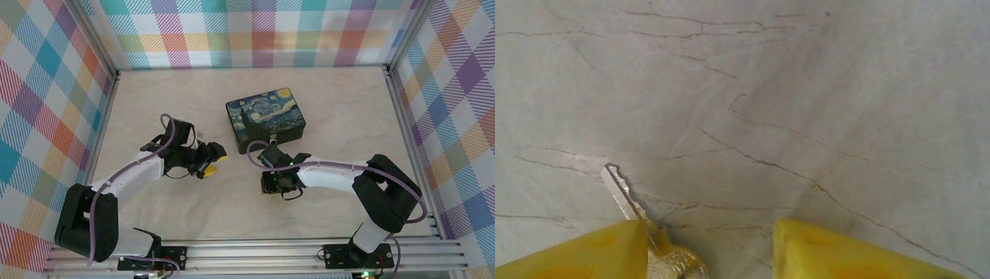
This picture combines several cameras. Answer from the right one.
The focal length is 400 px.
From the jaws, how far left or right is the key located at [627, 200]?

20 mm to the left.

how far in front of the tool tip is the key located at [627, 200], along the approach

10 mm.

